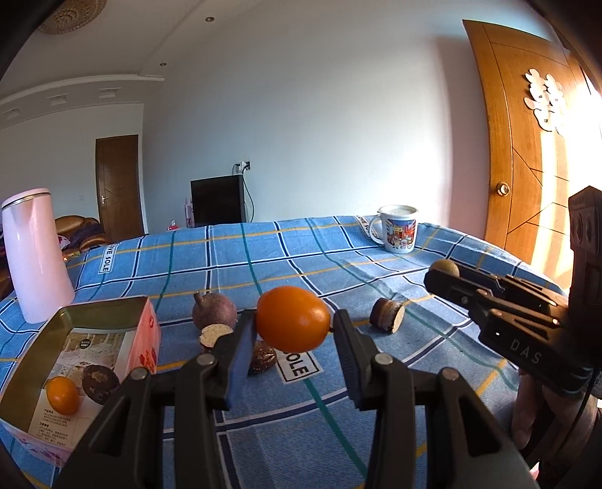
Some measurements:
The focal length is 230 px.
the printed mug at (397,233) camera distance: 47 centimeters
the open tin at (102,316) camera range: 21 centimeters
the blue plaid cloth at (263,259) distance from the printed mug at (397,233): 29 centimeters
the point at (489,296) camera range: 10 centimeters
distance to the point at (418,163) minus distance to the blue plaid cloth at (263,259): 55 centimeters
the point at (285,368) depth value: 19 centimeters
